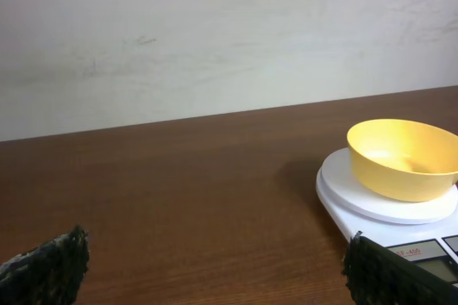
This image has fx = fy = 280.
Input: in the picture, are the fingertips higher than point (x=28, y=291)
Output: yes
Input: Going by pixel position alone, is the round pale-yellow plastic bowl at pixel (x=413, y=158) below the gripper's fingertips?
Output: no
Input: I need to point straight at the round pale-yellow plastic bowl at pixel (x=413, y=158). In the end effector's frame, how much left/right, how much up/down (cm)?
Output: 23.8 cm to the right and 8.9 cm down
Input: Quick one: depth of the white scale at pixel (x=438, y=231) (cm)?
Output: 27.5 cm
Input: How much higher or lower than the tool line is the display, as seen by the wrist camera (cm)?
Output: 12.9 cm down
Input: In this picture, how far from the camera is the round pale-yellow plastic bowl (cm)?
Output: 34.4 cm
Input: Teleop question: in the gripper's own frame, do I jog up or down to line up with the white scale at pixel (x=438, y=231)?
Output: down
